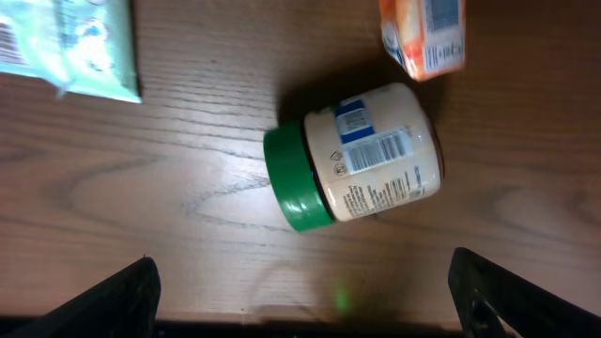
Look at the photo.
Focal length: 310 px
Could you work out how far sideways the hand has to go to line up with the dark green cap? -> Relative to the jaws, the side-to-side position of the dark green cap is 0.6 cm to the left.
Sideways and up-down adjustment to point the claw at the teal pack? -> The planar move that aligns the end effector with the teal pack is 11.8 cm to the left and 6.8 cm up.
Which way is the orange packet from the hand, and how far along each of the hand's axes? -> From the current fingertip position, the orange packet is reached by moving 5.2 cm to the right, 7.3 cm up and 6.7 cm forward.
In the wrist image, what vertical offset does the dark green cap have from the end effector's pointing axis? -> In the gripper's frame, the dark green cap sits relative to its pointing line, up or down, at 1.2 cm up.
